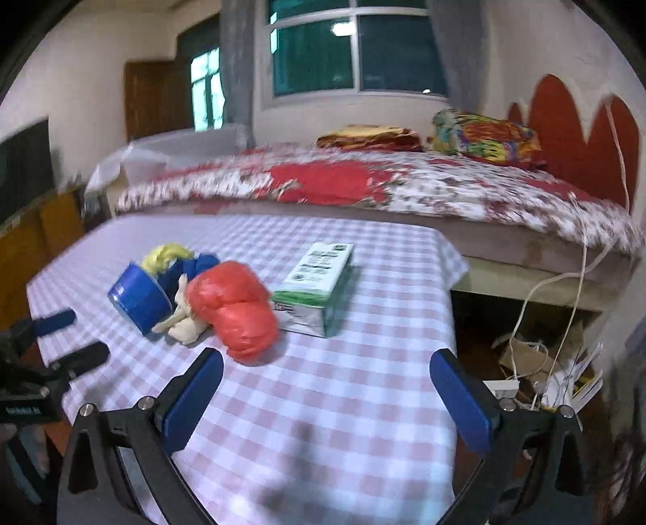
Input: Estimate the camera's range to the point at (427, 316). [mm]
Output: About 241 millimetres
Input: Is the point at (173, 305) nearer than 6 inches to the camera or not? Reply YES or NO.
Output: NO
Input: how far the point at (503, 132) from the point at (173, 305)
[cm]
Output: About 144.4 centimetres
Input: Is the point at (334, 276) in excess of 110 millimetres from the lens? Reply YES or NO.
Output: YES
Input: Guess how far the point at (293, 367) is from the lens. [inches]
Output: About 8.1 inches
